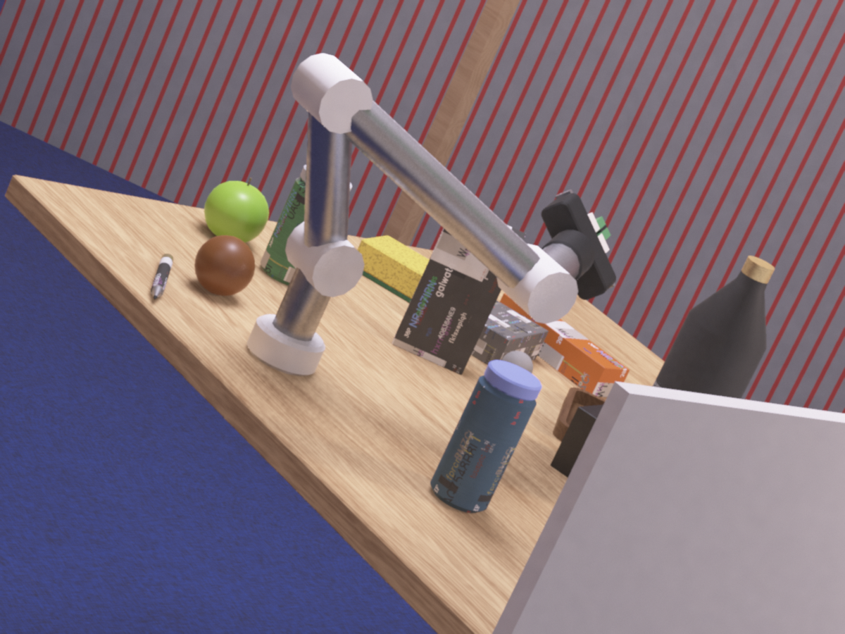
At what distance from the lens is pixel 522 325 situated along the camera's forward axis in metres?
2.913

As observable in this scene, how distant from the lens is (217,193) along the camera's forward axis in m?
2.842

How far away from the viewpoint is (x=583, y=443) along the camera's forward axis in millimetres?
2595

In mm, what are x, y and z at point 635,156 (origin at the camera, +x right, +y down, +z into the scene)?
(460, -347, 5240)

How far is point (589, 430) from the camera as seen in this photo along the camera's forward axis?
2590mm

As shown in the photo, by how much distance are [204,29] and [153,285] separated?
9.193 ft

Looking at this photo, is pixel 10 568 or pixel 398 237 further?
pixel 398 237

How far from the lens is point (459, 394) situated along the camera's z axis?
106.68 inches

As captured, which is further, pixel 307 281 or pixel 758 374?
pixel 758 374

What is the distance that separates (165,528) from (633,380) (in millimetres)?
1062

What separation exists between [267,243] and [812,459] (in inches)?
36.22

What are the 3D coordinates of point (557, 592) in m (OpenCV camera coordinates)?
(0.116, 0.238, 2.098)

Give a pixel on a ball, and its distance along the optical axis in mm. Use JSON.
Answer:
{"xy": [224, 265], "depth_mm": 2636}

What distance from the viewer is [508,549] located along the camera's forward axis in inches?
92.35

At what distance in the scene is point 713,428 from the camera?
2.111 meters

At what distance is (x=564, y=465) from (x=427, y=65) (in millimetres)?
2747

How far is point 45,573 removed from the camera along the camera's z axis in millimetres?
3514

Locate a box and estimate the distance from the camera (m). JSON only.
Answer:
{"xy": [449, 306], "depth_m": 2.754}

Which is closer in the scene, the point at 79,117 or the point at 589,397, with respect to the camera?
the point at 589,397
